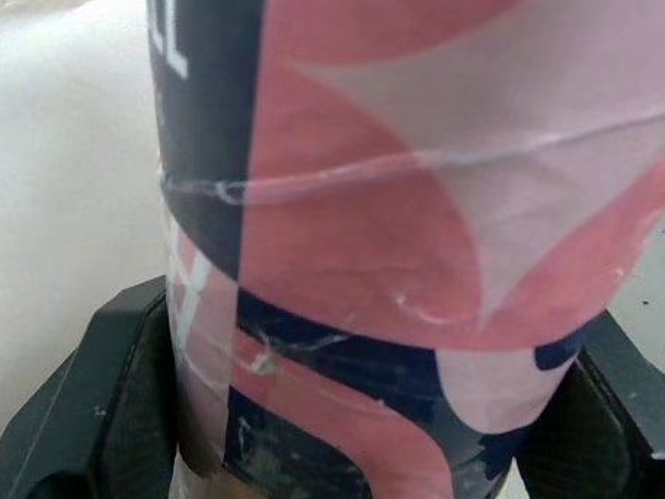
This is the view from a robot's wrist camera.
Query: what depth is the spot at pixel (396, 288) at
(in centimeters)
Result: Around 5.3 cm
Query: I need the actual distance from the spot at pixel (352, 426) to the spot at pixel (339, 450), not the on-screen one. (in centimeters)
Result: Around 0.4 cm
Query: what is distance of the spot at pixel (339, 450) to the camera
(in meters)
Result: Around 0.061 m
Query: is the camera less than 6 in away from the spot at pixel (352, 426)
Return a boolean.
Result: True
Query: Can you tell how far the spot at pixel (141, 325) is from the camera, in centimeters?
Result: Around 7.0 cm
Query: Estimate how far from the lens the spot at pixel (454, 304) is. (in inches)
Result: Around 2.1 in
